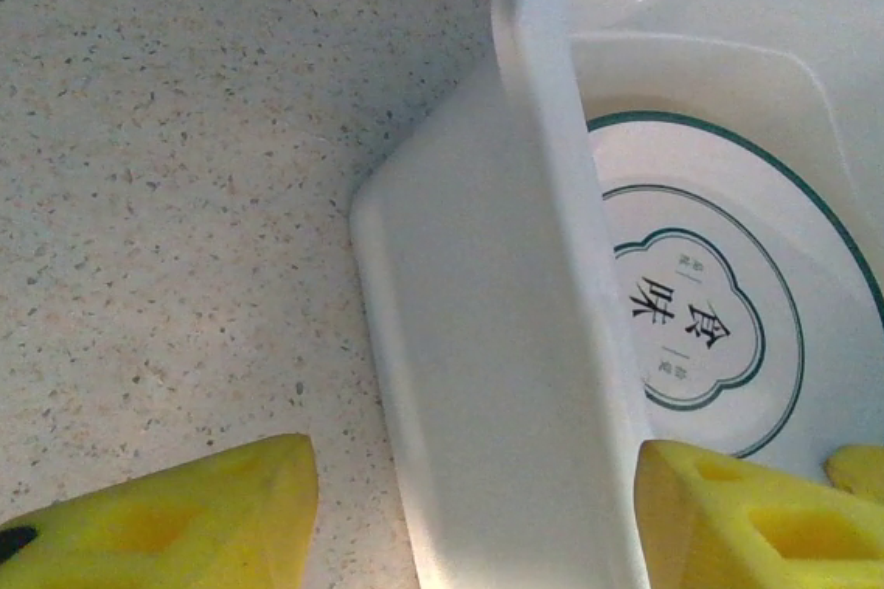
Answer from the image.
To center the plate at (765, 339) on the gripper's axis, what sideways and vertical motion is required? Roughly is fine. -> 12 cm to the right; 8 cm down
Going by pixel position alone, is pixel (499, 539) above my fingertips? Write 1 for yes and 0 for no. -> 0
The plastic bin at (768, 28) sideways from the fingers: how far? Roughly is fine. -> 11 cm to the right
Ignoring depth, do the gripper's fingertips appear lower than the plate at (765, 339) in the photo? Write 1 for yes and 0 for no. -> 1
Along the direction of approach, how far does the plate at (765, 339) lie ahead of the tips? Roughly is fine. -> about 15 cm
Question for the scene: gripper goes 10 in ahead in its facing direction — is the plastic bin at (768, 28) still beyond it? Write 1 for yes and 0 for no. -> 0
